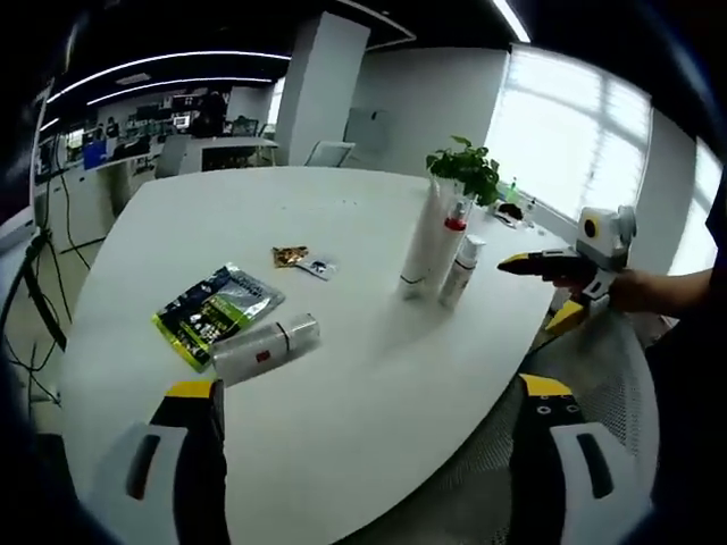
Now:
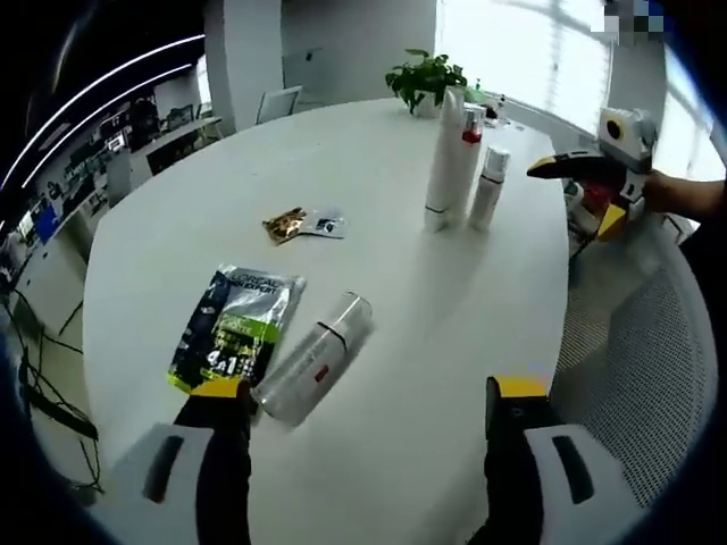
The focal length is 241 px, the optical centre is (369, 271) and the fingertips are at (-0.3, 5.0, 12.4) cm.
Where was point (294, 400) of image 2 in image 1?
[235, 364]
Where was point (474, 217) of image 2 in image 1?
[442, 294]
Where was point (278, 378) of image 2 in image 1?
[232, 347]
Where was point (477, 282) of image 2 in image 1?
[422, 344]
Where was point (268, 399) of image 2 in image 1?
[219, 357]
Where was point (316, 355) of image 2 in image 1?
[264, 341]
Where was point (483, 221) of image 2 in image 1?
[450, 300]
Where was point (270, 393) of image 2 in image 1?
[223, 354]
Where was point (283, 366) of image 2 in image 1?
[238, 338]
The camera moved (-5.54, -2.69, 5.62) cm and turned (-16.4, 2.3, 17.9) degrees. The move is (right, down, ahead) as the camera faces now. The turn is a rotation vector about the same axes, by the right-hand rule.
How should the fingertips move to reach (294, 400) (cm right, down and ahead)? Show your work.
Same point in image 1: (235, 364)
Lens distortion: too large to triangulate
Depth by eye ≈ 15.4 cm
Right of the camera ≈ -5.5 cm
Down from the camera ≈ 9.5 cm
Offset = (right, down, depth) - fingertips = (-5.5, 9.5, 15.4) - (-0.3, 5.0, 12.4) = (-5.2, 4.5, 3.0) cm
Would the fingertips close on that exact spot? no
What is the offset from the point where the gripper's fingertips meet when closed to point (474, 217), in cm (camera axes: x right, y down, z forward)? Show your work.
Same point in image 1: (442, 294)
Lens distortion: too large to triangulate
Depth by eye ≈ 30.7 cm
Right of the camera ≈ 14.6 cm
Down from the camera ≈ -7.6 cm
Offset = (right, down, depth) - fingertips = (14.6, -7.6, 30.7) - (-0.3, 5.0, 12.4) = (14.9, -12.6, 18.3) cm
Would the fingertips close on that exact spot? no
